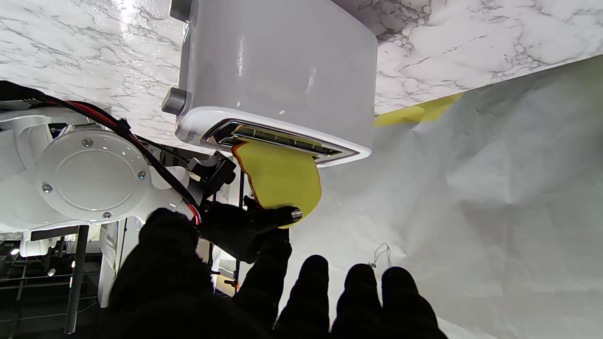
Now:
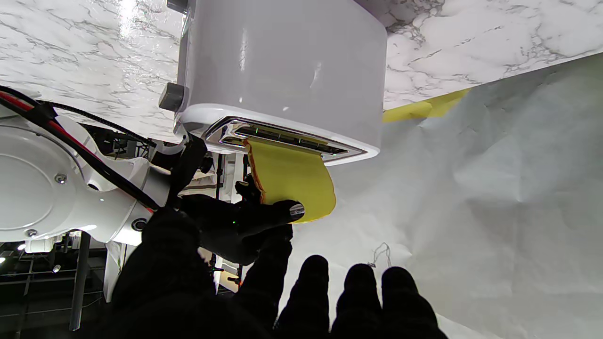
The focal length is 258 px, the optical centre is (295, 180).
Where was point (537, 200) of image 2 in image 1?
[526, 201]
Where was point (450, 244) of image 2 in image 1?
[443, 245]
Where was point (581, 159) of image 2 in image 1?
[567, 162]
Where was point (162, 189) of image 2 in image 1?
moved
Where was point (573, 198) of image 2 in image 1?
[560, 200]
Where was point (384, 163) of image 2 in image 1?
[379, 166]
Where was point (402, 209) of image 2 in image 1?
[396, 211]
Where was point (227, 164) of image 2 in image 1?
hidden
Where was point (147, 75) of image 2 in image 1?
[147, 79]
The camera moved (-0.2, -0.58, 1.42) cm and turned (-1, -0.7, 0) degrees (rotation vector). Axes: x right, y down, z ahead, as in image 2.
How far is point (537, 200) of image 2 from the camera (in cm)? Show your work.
Same point in image 1: (526, 201)
Lens distortion: small
Corrected for the turn = (526, 201) rotated by (1, 0.7, 0) degrees = (531, 197)
Disparity in x = 531 − 537 = -6 px, too small to triangulate
Estimated depth ≈ 59.8 cm
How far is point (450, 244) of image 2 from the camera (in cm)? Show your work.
Same point in image 1: (443, 245)
Lens distortion: small
Corrected for the turn = (443, 245) rotated by (1, 0.7, 0) degrees = (447, 241)
Disparity in x = 447 − 450 = -3 px, too small to triangulate
Estimated depth ≈ 71.4 cm
